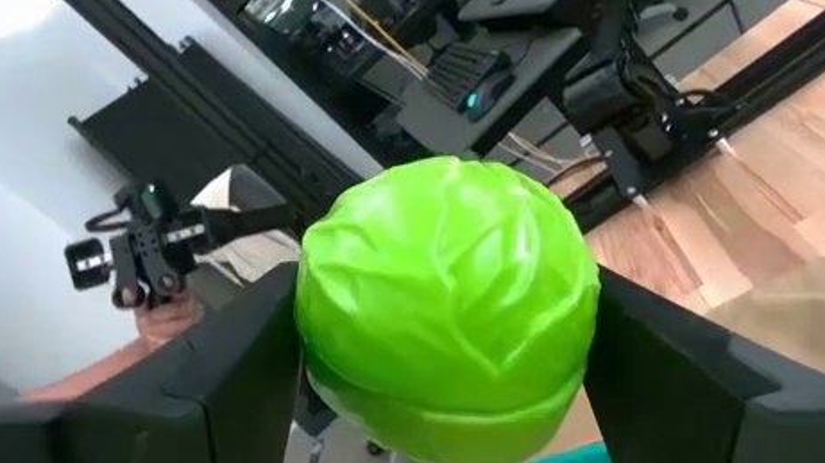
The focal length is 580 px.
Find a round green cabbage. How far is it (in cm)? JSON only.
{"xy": [451, 311], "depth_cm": 8.0}
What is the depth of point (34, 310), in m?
2.988
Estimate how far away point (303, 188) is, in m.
0.741
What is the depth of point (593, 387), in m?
0.093
